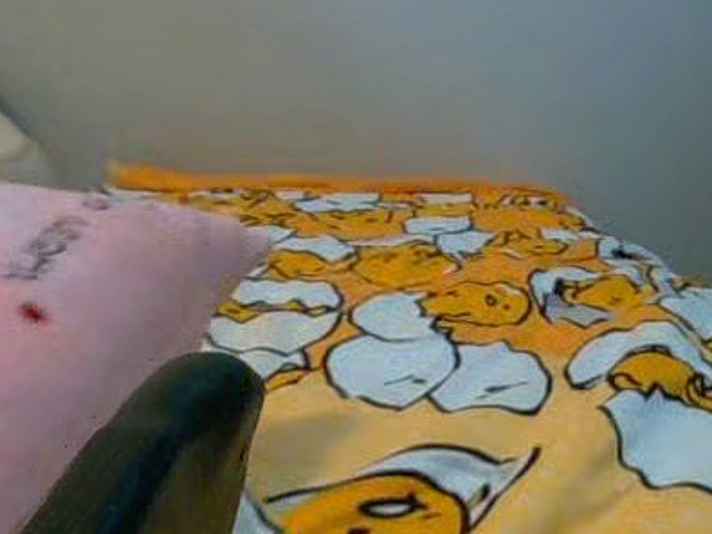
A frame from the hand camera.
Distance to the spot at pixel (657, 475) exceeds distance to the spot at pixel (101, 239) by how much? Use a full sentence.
The spot at pixel (657, 475) is more remote from the camera than the spot at pixel (101, 239) by 3.4 inches.
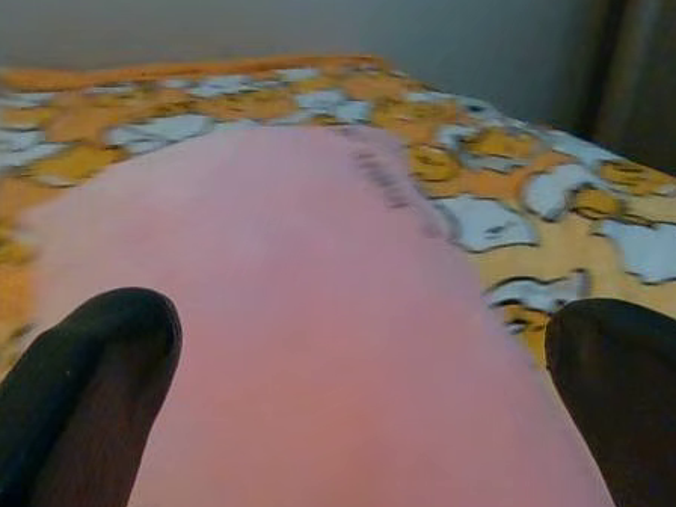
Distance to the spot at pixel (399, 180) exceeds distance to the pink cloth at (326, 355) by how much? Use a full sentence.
The spot at pixel (399, 180) is more remote from the camera than the pink cloth at (326, 355) by 4.4 inches.
